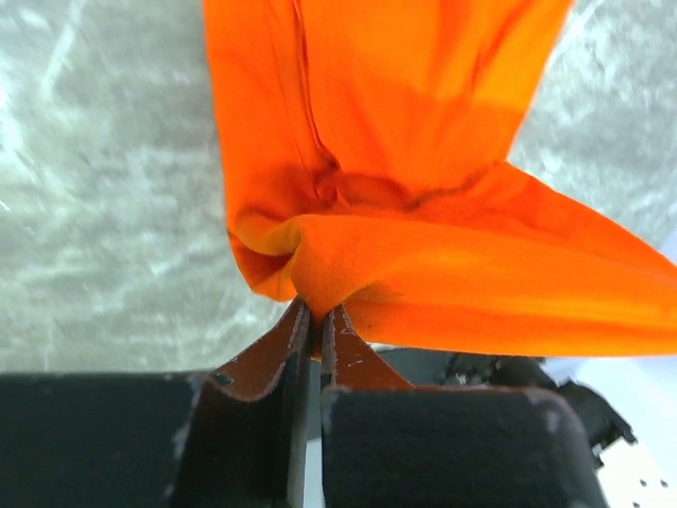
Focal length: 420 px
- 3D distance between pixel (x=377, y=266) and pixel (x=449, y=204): 17.5 cm
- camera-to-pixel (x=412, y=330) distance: 17.0 cm
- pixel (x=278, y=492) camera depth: 7.2 cm
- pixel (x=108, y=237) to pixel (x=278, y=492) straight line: 20.5 cm
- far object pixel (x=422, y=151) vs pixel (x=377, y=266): pixel (x=422, y=151)
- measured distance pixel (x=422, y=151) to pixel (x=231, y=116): 13.3 cm
